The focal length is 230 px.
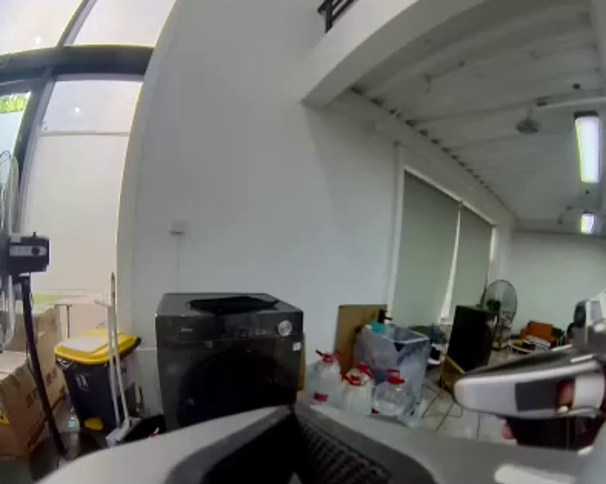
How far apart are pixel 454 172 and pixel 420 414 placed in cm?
287.7

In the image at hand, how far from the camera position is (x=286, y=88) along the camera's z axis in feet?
5.861

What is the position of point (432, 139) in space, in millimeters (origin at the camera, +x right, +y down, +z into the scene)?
(1481, -1234, 2517)

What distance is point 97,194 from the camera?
1.327m

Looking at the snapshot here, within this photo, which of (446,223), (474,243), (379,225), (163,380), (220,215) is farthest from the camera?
(474,243)

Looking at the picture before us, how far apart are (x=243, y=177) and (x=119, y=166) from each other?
92.6cm

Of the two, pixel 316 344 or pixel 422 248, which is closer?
pixel 316 344

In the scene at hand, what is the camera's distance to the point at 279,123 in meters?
1.739

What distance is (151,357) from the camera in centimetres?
106.8

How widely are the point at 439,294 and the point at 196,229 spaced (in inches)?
127.13

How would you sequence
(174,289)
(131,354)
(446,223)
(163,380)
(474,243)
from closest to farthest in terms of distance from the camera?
(163,380) < (131,354) < (174,289) < (446,223) < (474,243)

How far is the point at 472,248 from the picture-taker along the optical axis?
363.6 centimetres

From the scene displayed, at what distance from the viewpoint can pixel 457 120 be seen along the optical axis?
6.596 ft

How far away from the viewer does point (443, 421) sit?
61.28 inches

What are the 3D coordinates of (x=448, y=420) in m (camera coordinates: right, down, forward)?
(1.427, 1.581, 1.578)

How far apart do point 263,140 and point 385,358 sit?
6.216 feet

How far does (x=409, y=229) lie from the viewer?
2658mm

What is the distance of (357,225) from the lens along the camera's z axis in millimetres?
2076

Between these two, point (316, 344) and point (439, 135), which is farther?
point (439, 135)

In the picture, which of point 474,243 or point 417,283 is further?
point 474,243

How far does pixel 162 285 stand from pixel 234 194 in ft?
2.498

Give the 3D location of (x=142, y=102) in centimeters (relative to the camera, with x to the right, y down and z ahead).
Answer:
(-99.4, -96.2, 125.6)

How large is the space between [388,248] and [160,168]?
6.710ft
